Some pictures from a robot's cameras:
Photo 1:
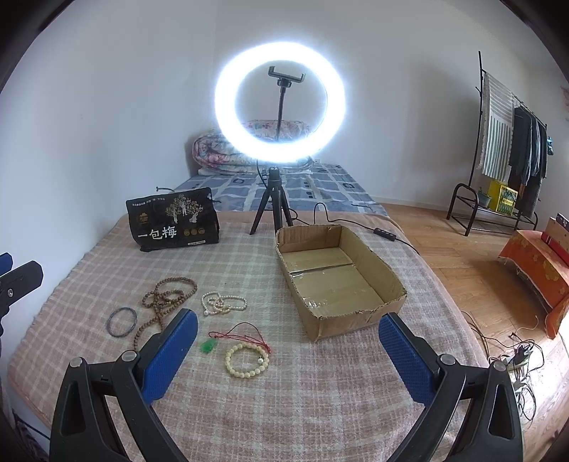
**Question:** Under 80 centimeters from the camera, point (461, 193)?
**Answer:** No.

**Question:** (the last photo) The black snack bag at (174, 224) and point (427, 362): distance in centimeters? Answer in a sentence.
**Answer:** That's roughly 55.4 centimeters.

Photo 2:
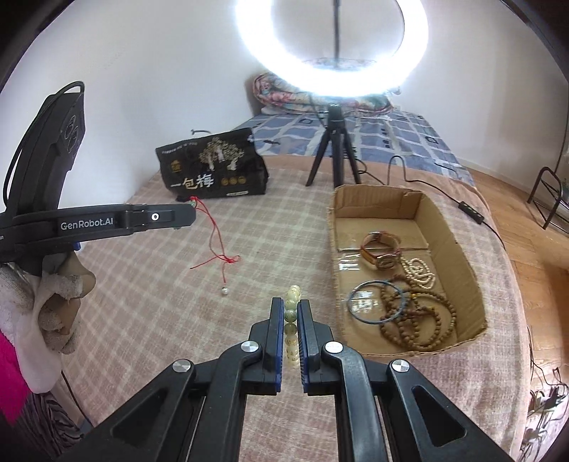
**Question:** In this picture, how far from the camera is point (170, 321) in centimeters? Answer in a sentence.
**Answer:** That's 26.4 centimeters.

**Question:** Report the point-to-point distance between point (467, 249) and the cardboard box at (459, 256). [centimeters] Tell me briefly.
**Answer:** Approximately 11.7 centimeters.

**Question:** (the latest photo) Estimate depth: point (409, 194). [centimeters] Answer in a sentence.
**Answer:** That's 31.9 centimeters.

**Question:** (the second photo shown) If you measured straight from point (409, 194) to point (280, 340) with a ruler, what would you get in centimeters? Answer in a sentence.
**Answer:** It comes to 34.0 centimeters.

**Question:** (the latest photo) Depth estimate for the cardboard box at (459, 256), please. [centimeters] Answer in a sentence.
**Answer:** It's 22.2 centimeters away.

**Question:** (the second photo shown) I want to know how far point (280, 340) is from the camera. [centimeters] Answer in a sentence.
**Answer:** The camera is 8.2 centimeters from point (280, 340).

